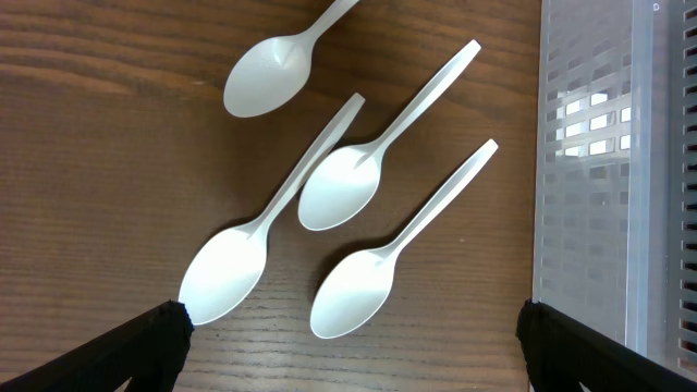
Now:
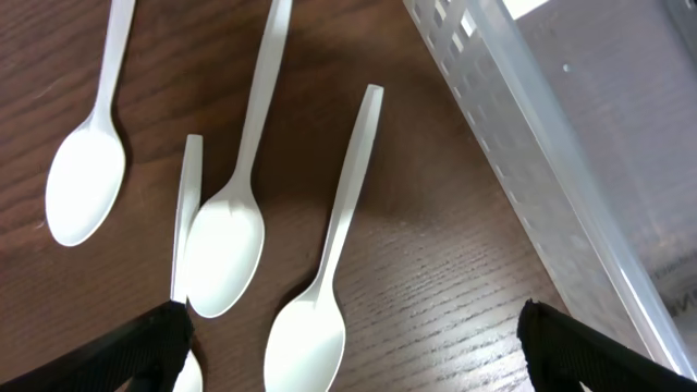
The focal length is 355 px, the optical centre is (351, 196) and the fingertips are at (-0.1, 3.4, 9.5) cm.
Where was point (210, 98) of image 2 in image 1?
[385, 79]
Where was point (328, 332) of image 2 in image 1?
[376, 287]
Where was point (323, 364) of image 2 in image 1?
[359, 310]
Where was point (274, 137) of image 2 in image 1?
[413, 134]
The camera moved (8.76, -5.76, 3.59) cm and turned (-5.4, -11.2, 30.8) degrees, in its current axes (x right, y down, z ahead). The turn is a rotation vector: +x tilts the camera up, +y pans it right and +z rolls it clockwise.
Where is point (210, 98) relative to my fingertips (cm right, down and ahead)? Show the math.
Match in image 1: (385, 79)
Lens distortion: small
Corrected for the turn = (385, 79) rotated by (5.4, 11.2, -30.8) degrees = (377, 19)
Disparity in x = 377 - 210 = 167 px
Pixels from centre = 377 - 351 = 26 px
Depth = (focal length * move right - pixels from centre * move ahead) / disparity = (355 * 8.76 - 26 * 3.59) / 167 = (3109.8 - 93.34) / 167 = 3016.46 / 167 = 18.1 cm
Right of the camera = (x - centre x) * depth / focal length = (210 - 351) * 18.1 / 355 = -7.2 cm
Down from the camera = (y - centre y) * depth / focal length = (98 - 196) * 18.1 / 355 = -5.0 cm
Offset = (right, down, depth) - fingertips = (-7.2, -5.0, 18.1) - (-0.1, 3.4, 9.5) = (-7.1, -8.4, 8.6) cm
Would closing now pinch that exact spot? no
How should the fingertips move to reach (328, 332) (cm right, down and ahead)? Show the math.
Match in image 1: (376, 287)
Lens distortion: small
Corrected for the turn = (376, 287) rotated by (5.4, 11.2, -30.8) degrees = (479, 212)
Disparity in x = 479 - 328 = 151 px
Pixels from centre = 479 - 351 = 128 px
Depth = (focal length * move right - pixels from centre * move ahead) / disparity = (355 * 8.76 - 128 * 3.59) / 151 = (3109.8 - 459.52) / 151 = 2650.28 / 151 = 17.6 cm
Right of the camera = (x - centre x) * depth / focal length = (328 - 351) * 17.6 / 355 = -1.1 cm
Down from the camera = (y - centre y) * depth / focal length = (332 - 196) * 17.6 / 355 = 6.7 cm
Offset = (right, down, depth) - fingertips = (-1.1, 6.7, 17.6) - (-0.1, 3.4, 9.5) = (-1.0, 3.3, 8.1) cm
Would closing now pinch that exact spot? no
